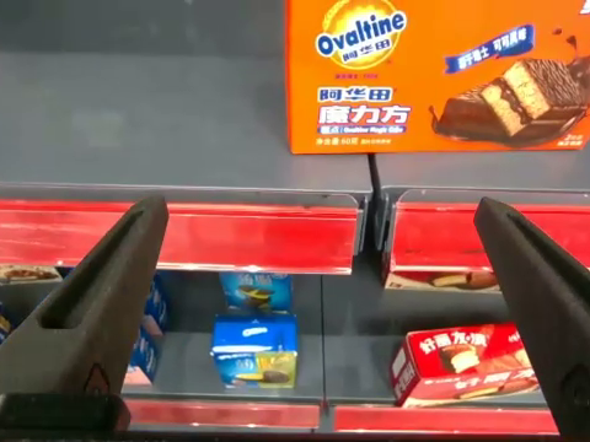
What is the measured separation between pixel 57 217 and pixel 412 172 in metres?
0.197

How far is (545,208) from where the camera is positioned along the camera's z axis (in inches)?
8.31

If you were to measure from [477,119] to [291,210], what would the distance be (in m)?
0.112

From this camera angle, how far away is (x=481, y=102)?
8.19 inches

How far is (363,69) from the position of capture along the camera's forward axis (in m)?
0.193

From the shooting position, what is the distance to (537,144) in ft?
0.756

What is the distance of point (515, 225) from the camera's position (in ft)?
0.351

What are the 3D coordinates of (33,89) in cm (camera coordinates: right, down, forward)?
(-18.0, -9.1, 27.3)

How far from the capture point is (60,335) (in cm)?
7.3

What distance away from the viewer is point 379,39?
18.2cm

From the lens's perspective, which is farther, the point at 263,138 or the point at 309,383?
the point at 309,383

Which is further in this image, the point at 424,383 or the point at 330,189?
the point at 424,383

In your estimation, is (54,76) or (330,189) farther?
(54,76)

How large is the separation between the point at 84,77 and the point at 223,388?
1.399 ft

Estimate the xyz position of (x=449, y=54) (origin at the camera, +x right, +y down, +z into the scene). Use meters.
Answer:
(0.072, -0.078, 0.187)

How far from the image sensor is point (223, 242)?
22.2 centimetres

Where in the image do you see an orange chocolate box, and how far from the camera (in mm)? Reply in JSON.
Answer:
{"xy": [464, 74], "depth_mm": 195}

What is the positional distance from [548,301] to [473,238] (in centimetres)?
13.8
